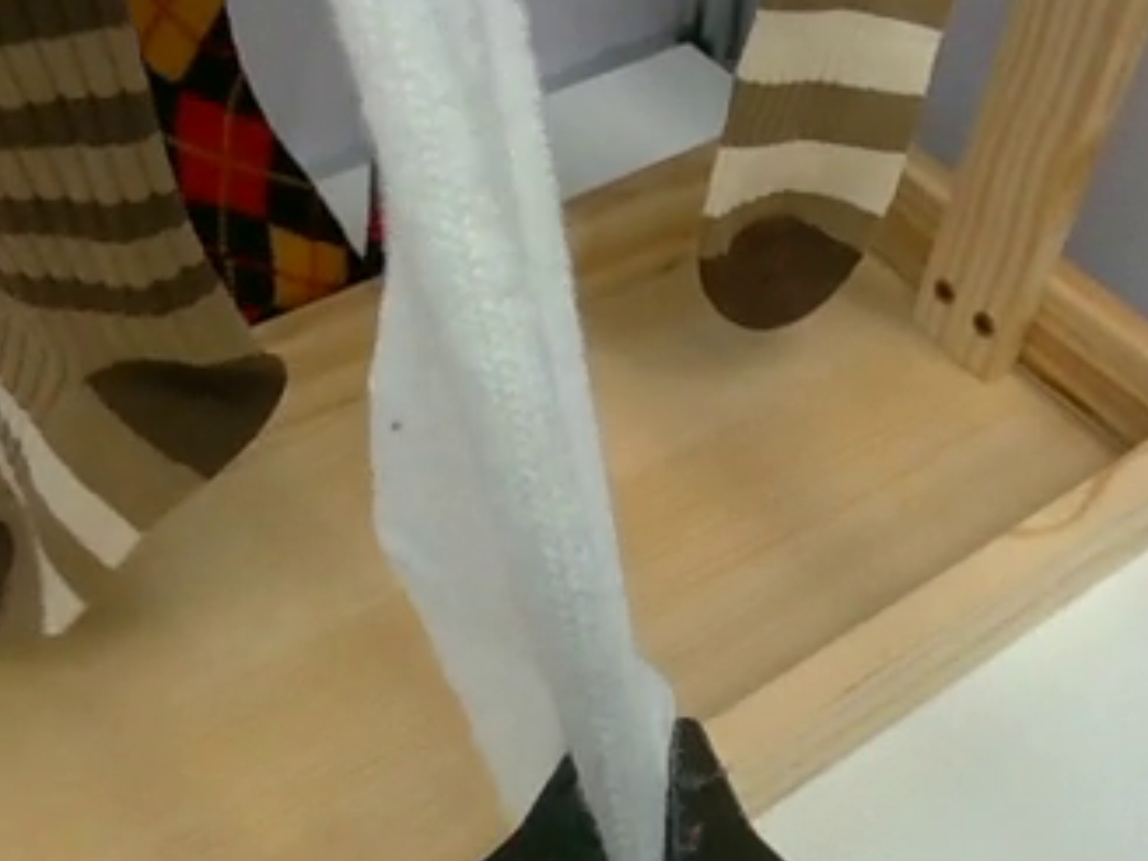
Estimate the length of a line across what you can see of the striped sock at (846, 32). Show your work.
Real span ≈ 5.8 cm
Edges: (756, 16), (935, 49)
Span in pixels = √((935 - 756)² + (49 - 16)²) = 182 px
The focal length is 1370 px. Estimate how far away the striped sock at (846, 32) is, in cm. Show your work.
Depth = focal length · real span / span in pixels = 1370 · 5.8 / 182 = 43.7 cm
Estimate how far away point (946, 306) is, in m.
0.561
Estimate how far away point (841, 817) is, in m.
0.441
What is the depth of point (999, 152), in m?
0.502
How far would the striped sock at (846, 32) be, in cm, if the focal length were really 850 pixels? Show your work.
Depth = focal length · real span / span in pixels = 850 · 5.8 / 182 = 27.1 cm
